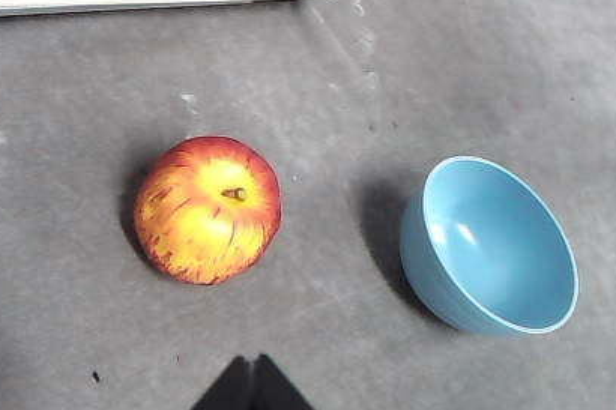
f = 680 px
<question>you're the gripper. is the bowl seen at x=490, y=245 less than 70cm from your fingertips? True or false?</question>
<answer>True</answer>
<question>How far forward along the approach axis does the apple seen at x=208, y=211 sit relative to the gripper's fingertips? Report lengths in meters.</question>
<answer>Around 0.204m forward.</answer>
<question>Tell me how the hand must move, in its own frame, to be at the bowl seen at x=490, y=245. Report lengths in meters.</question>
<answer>The fingertips will meet the bowl seen at x=490, y=245 after a gripper-frame move of 0.165m right, 0.120m down and 0.334m forward.</answer>
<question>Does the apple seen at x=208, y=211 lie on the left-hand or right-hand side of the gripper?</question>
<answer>Going by the photo, left.</answer>
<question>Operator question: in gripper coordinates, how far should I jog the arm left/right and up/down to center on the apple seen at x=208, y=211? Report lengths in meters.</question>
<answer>It's 0.023m left and 0.045m down in the gripper's frame.</answer>
